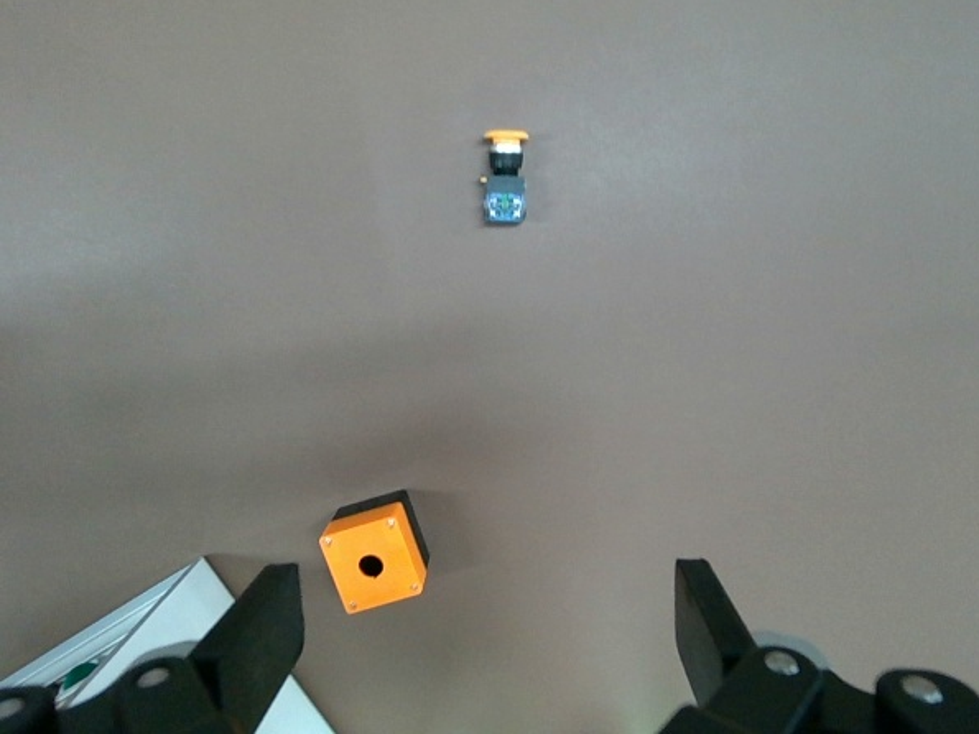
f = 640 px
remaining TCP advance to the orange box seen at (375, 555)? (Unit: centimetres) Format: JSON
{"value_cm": 38.4}
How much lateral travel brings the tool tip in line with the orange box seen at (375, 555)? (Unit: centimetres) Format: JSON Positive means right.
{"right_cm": -12.3}
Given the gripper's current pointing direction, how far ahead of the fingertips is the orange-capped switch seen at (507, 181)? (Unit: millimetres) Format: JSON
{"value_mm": 398}
